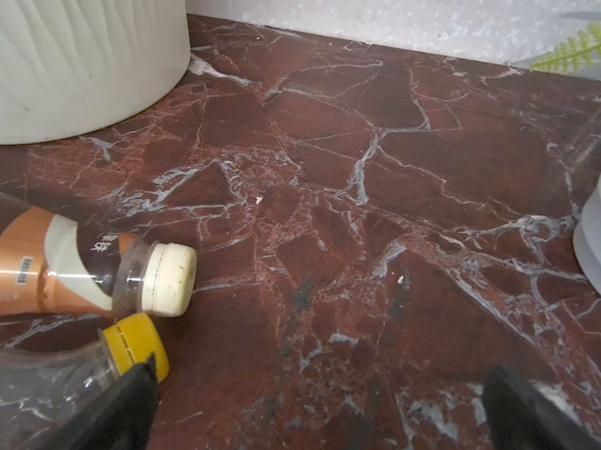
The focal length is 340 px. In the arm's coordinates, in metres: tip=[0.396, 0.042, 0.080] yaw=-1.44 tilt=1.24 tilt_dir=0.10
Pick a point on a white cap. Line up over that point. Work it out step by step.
White cap: pixel (171, 263)
Where the gripper would land: (299, 433)
Gap right in the picture ≈ -0.063 m
Gap up in the picture ≈ 0.058 m
Picture right, in the arm's axes = (cos(yaw), sin(yaw)) = (cos(-1.44), sin(-1.44)) = (0.130, -0.991)
Picture up, in the arm's axes = (-sin(yaw), cos(yaw)) = (0.991, 0.130)
Move = gap right × picture right + gap up × picture up = -0.063 × (0.130, -0.991) + 0.058 × (0.991, 0.130) = (0.049, 0.070) m
Target = tip + move = (0.396, 0.042) + (0.049, 0.070) = (0.445, 0.112) m
Distance to move = √(0.049² + 0.070²) = 0.085 m
Already lined up (within 0.02 m)? 0.085 ≥ 0.02, so no
